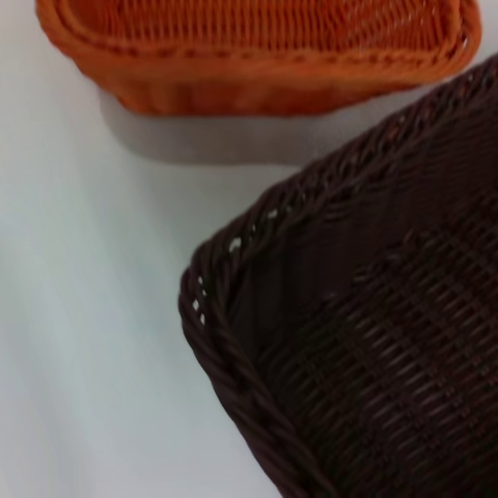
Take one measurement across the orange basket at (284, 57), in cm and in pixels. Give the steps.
Real span ≈ 18.6 cm
Opposite edges: (72, 57), (471, 57)
Apparent span = 471 - 72 = 399 px
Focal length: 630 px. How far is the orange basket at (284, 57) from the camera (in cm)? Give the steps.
Distance from the camera = focal length × real span / apparent span = 630 × 18.6 / 399 = 29.4 cm
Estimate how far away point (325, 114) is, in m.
0.367
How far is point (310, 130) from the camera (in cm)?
36.5
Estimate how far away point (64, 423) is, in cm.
29.5
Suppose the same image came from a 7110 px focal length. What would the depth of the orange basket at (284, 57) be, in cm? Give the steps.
Distance from the camera = focal length × real span / apparent span = 7110 × 18.6 / 399 = 331.4 cm
